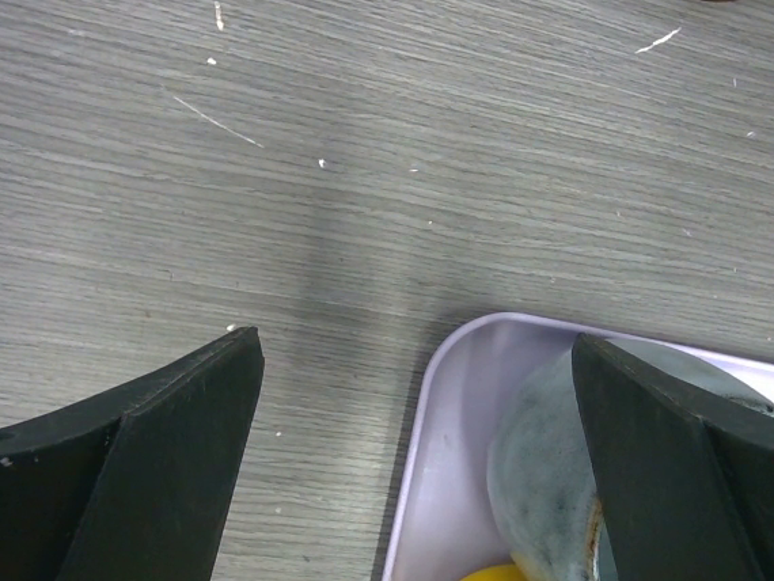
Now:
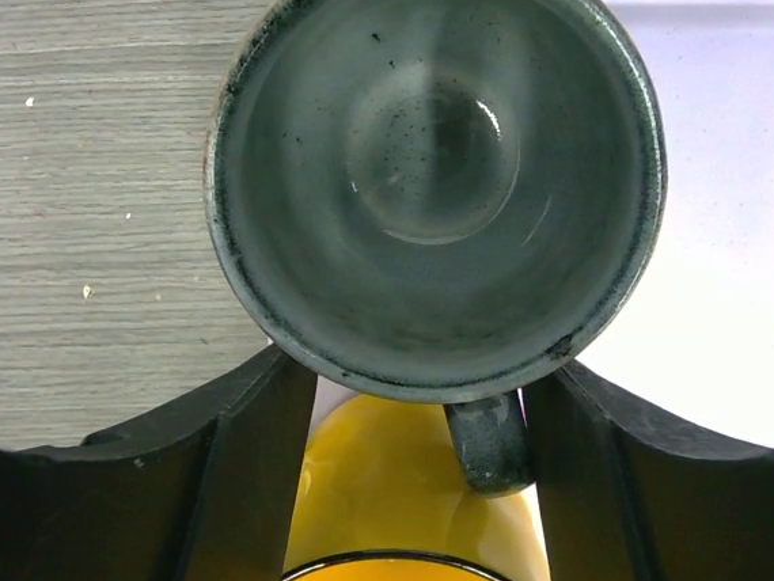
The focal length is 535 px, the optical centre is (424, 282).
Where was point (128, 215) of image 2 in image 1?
[278, 433]
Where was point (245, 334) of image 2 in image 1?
[346, 555]
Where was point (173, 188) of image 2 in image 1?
[326, 417]
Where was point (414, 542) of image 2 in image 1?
out of view
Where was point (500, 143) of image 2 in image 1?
hidden
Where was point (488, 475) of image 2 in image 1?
out of view
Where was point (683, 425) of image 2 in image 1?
on the gripper
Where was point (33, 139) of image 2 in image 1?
hidden
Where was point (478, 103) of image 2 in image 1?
hidden
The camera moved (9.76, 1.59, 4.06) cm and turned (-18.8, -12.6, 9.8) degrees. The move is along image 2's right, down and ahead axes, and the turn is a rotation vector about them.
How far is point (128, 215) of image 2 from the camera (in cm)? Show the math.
Same point in image 1: (278, 433)
Lens distortion: small
Without the rotation = (278, 433) rotated by (18.8, 12.6, -9.8) degrees = (414, 263)
Parallax in x = 414 - 128 = 286 px
Pixels from centre = 414 - 424 = -10 px
Depth = (focal length × move right - pixels from centre × move ahead) / parallax = (535 × 9.76 - (-10) × 4.06) / 286 = (5221.6 - (-40.6)) / 286 = 5262.2 / 286 = 18.4 cm
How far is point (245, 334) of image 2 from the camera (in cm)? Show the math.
Same point in image 1: (346, 555)
Lens distortion: small
Without the rotation = (346, 555) rotated by (18.8, 12.6, -9.8) degrees = (495, 358)
Parallax in x = 495 - 245 = 250 px
Pixels from centre = 495 - 424 = 71 px
Depth = (focal length × move right - pixels from centre × move ahead) / parallax = (535 × 9.76 - 71 × 4.06) / 250 = (5221.6 - 288.26) / 250 = 4933.34 / 250 = 19.7 cm
